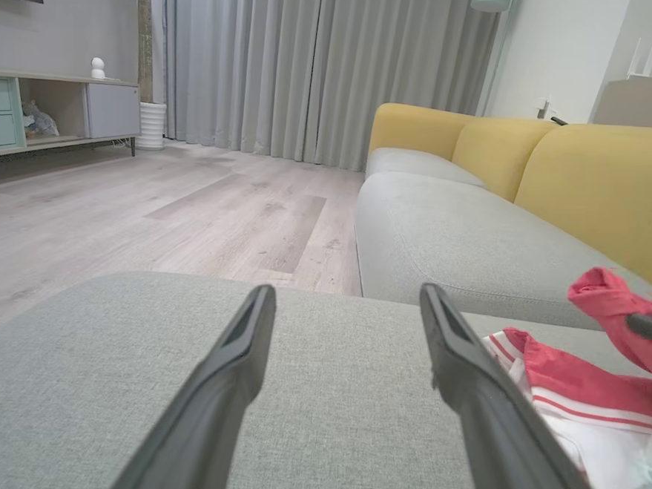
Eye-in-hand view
Input: I'd like the distance from the camera to the spot at pixel column 17, row 62.
Output: 202 cm
Input: what depth is the spot at pixel column 320, row 22 at
Output: 327 cm
Input: The spot at pixel column 497, row 476 is less than 3 cm from camera, true?
Output: nope
Input: Which object, the spot at pixel column 472, row 208 or the spot at pixel column 549, row 180, has more distance to the camera?
Output: the spot at pixel column 549, row 180
Input: distance from the spot at pixel column 17, row 62 to the spot at pixel column 127, row 162?
Output: 74 cm
Input: Give the depth of the spot at pixel column 127, row 162 relative to the camera.
Output: 251 cm
Input: How far are the spot at pixel column 224, row 59 and the spot at pixel column 472, row 208 from each other?
Output: 320 cm
